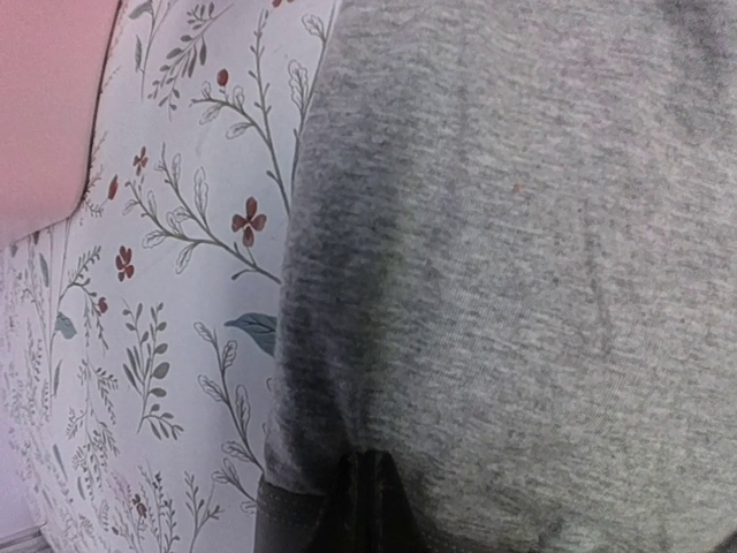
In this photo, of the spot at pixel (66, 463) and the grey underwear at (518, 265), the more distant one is the spot at pixel (66, 463).
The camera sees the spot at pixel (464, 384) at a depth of 79 mm.
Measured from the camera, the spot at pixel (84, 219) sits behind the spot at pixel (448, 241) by 92 mm.
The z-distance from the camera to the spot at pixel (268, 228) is 114 mm.
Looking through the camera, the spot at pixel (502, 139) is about 76 mm away.
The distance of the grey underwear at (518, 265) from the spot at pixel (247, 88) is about 103 mm.
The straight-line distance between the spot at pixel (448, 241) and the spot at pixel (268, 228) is 57 mm.
